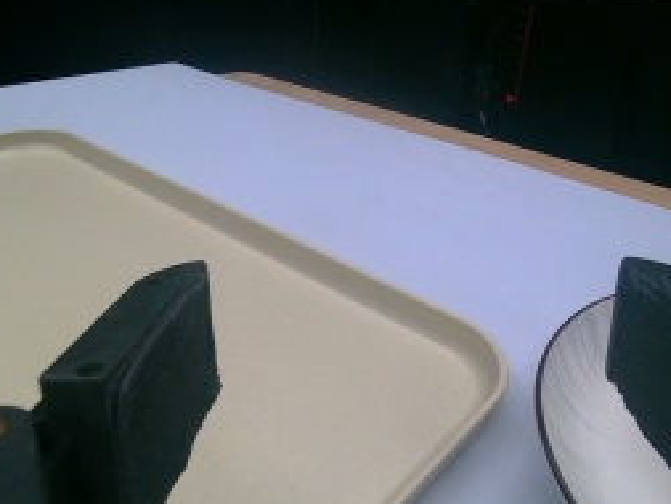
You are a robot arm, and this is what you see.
The camera is separated from the spot at x=282, y=91 by 26.4 inches.
Looking through the camera, the plate at x=582, y=431 is about 7.1 inches away.
Measured from the camera, the farther of the spot at x=242, y=364 and the spot at x=348, y=80 is the spot at x=348, y=80.
